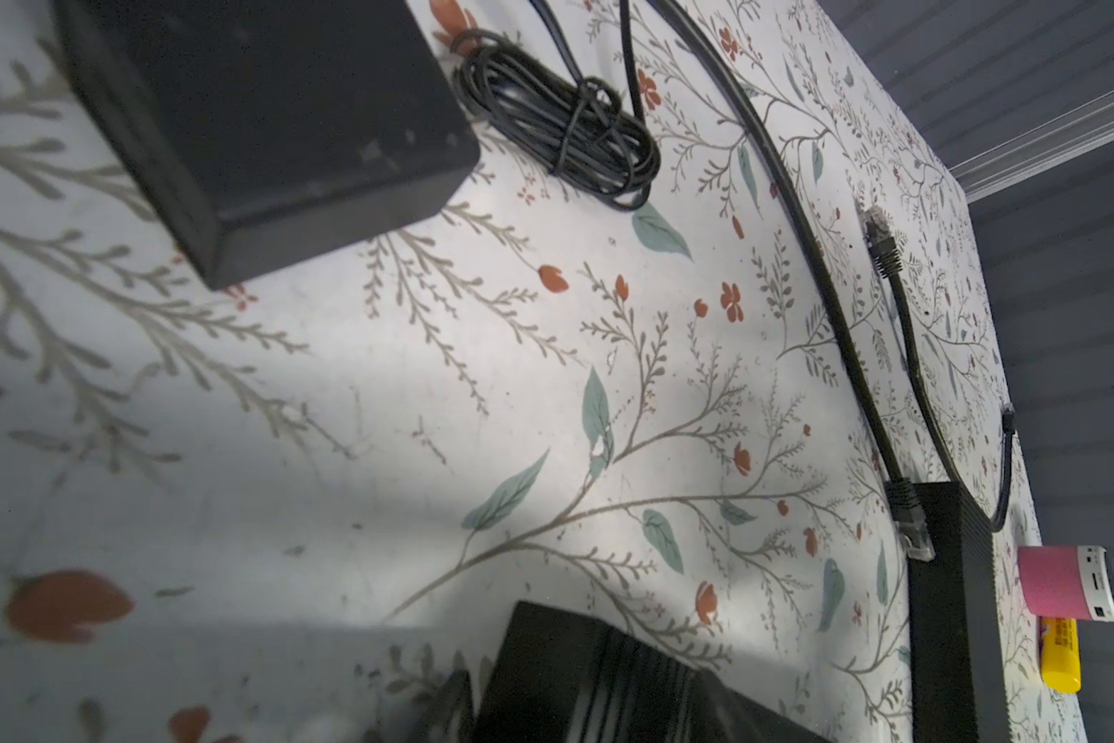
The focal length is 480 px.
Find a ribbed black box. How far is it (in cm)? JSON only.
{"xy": [961, 732], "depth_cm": 22.8}
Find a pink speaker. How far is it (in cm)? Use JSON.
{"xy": [1066, 575], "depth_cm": 43.2}
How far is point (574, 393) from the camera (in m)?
0.132
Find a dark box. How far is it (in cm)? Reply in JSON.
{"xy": [281, 116], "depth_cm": 7.0}
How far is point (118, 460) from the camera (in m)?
0.071
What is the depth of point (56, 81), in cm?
7.4
